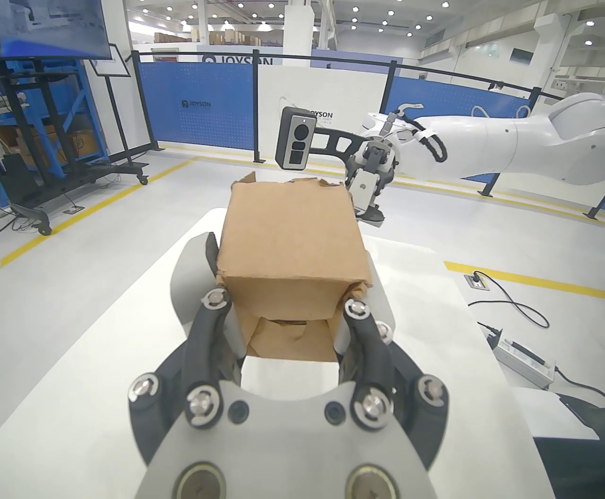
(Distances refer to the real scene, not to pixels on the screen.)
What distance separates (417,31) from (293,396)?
7.655 metres

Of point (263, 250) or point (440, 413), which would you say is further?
point (263, 250)

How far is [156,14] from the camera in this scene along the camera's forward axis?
11.020 ft

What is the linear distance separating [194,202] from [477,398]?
2063 millimetres

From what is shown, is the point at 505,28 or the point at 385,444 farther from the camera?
the point at 505,28

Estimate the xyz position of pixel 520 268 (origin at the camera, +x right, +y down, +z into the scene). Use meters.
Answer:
(1.665, 0.107, 1.525)

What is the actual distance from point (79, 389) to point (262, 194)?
1.029ft

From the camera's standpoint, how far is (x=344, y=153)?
30.2 centimetres

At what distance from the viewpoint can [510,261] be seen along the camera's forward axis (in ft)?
5.207

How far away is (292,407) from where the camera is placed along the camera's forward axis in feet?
0.189

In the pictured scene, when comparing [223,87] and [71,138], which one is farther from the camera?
[223,87]

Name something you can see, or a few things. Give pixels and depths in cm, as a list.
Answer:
- carton (287, 237): 10.8 cm

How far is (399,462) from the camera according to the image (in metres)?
0.048

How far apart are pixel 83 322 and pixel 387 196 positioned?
255.6cm

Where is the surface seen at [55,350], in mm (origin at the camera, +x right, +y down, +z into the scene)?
(-941, 389, 835)

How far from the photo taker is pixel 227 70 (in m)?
2.353

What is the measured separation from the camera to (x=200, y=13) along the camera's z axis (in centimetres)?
374.1

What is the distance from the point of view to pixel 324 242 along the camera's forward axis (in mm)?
107
